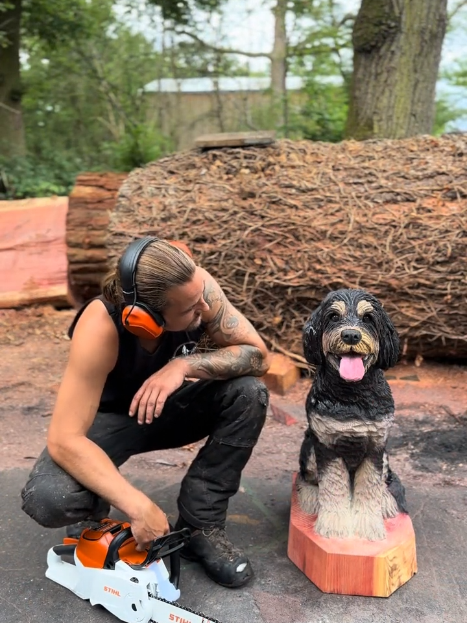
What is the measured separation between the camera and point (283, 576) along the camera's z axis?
2088mm

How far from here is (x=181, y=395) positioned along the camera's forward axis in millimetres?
2229

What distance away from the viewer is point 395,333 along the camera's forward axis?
1.95m

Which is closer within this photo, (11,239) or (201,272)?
(201,272)

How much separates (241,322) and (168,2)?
9.17 metres

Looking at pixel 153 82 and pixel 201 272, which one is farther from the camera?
pixel 153 82

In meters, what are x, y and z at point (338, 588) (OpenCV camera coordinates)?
(0.37, 0.96, 1.98)

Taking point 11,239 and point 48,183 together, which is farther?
point 48,183

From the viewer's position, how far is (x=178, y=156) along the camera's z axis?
5.27m

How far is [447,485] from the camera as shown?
8.90ft

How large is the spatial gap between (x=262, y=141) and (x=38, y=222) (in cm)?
222

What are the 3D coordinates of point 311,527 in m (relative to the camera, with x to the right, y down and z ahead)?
(0.28, 0.79, 2.08)

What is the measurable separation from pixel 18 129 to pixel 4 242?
4551mm

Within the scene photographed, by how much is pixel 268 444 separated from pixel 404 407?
0.99 metres

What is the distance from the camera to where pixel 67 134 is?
1284cm

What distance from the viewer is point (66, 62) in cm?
1191

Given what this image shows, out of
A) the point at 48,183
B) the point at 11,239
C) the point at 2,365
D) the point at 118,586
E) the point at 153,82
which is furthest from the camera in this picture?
the point at 153,82

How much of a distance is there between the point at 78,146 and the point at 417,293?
1076 cm

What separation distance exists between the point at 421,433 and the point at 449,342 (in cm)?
94

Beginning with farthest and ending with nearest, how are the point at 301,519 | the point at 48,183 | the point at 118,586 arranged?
the point at 48,183 > the point at 301,519 > the point at 118,586

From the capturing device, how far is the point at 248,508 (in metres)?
2.57

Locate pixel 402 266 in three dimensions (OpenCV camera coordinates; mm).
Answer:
(1160, -309, 3895)

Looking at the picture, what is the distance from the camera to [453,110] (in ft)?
41.9
